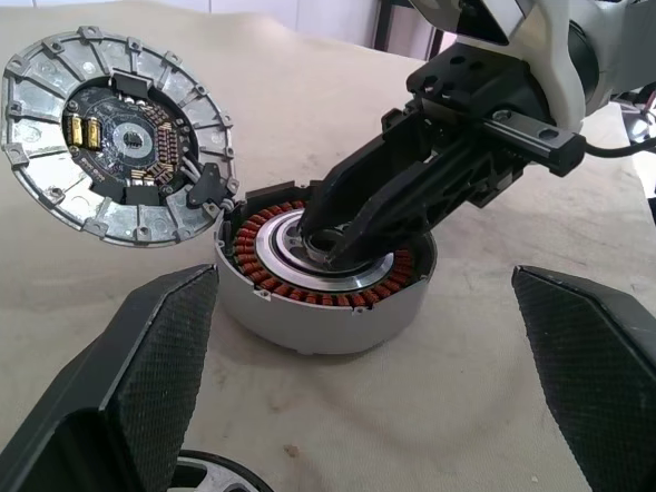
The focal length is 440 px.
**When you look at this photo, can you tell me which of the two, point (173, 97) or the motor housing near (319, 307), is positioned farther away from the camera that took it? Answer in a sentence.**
Looking at point (173, 97) and the motor housing near (319, 307), the one further back is point (173, 97).

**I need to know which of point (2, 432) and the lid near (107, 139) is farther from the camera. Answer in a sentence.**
Between point (2, 432) and the lid near (107, 139), the greater distance from the camera belongs to the lid near (107, 139).

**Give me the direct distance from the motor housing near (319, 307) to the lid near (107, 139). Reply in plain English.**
Straight-line distance, the motor housing near (319, 307) to the lid near (107, 139): 3.8 inches.

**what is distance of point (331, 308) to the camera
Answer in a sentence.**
Relative to the camera, point (331, 308) sits at a depth of 5.5 inches.

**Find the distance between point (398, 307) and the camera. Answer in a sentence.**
The depth of point (398, 307) is 6.1 inches.

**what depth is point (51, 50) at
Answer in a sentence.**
The z-distance from the camera to point (51, 50) is 5.5 inches.

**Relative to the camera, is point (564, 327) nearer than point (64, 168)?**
Yes

